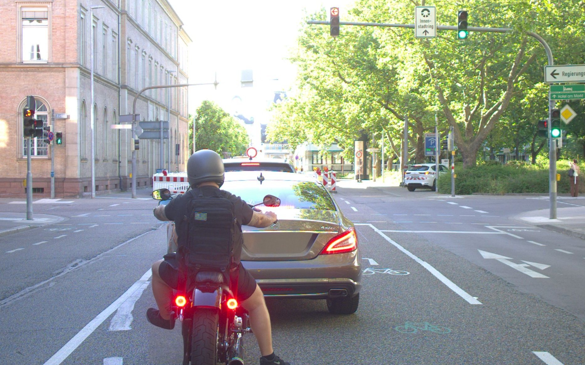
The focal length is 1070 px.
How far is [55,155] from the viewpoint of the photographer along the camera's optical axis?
48569 mm

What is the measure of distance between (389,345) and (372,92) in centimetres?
6465

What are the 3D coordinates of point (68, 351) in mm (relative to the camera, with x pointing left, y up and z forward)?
(1826, -1376, 8773)

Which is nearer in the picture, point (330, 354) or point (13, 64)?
point (330, 354)

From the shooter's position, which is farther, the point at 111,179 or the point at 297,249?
the point at 111,179

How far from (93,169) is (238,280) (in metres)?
43.5

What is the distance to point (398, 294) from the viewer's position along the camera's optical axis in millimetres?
12631

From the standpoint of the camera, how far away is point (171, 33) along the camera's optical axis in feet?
261

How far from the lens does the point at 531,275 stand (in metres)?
15.1

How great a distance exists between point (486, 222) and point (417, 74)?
1174 inches

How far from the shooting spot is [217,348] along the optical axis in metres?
6.73

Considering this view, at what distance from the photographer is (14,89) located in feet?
158

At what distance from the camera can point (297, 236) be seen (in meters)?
9.59

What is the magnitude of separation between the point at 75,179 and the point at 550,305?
3852cm

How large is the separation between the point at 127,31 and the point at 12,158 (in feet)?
47.1

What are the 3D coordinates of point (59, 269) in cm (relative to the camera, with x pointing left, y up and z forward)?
(349, -130, 1604)

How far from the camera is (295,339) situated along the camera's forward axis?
9314 mm

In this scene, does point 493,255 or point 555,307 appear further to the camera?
point 493,255

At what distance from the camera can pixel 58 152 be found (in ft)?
160

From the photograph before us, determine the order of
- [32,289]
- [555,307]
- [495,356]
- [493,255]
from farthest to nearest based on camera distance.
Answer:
[493,255] > [32,289] > [555,307] > [495,356]

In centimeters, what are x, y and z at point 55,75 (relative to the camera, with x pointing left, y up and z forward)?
(1064, 477, 4831)

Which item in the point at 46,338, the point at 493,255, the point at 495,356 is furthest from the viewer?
the point at 493,255

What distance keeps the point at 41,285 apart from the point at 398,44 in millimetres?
45962
